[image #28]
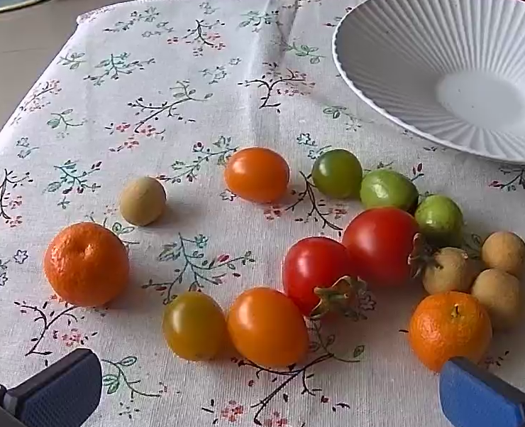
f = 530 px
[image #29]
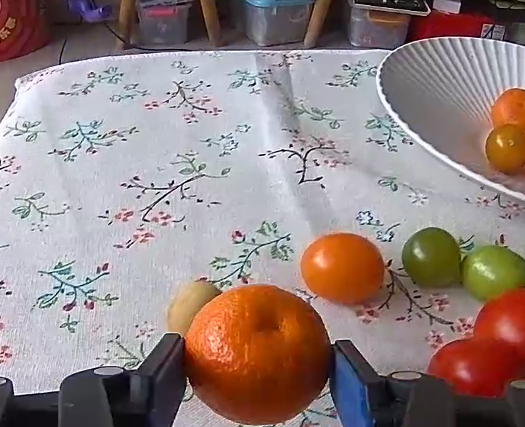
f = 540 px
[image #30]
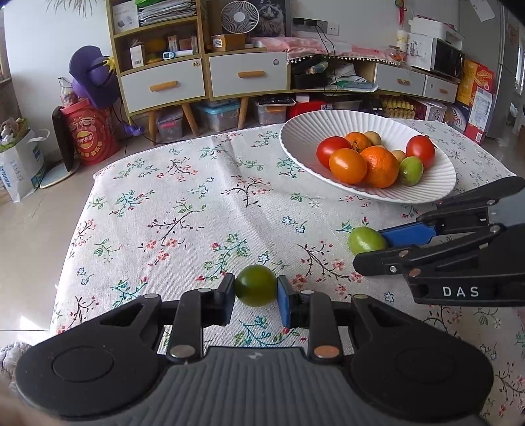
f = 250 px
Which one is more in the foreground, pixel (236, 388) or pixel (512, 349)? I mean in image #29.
pixel (236, 388)
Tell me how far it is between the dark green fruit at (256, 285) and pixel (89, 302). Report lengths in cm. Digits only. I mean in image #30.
14.2
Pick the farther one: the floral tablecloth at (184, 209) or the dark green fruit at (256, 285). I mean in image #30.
floral tablecloth
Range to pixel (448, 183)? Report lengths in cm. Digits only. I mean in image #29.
30.4
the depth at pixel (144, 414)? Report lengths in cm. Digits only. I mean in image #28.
21.8
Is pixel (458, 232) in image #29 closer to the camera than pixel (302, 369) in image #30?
no
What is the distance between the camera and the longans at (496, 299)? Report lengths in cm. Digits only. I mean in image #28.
22.2
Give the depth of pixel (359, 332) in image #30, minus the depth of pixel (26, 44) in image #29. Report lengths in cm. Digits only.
-111.3
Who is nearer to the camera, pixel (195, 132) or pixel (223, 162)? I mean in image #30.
pixel (223, 162)
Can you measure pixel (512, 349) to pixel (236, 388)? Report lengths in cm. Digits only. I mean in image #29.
11.2
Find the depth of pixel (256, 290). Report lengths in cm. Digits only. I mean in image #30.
14.6
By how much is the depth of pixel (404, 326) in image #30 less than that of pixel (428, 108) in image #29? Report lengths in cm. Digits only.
25.6
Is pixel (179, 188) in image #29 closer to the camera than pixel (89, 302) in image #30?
no
